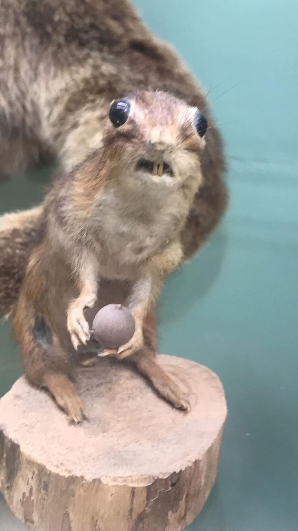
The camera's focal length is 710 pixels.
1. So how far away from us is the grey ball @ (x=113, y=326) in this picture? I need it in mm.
352 mm
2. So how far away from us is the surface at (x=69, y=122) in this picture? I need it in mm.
451 mm
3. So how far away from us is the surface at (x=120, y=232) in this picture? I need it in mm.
348 mm
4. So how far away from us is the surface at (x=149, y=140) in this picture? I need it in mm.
301 mm
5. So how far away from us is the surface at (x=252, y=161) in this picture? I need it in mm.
492 mm
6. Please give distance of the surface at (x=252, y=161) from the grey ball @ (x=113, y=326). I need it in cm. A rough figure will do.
19 cm
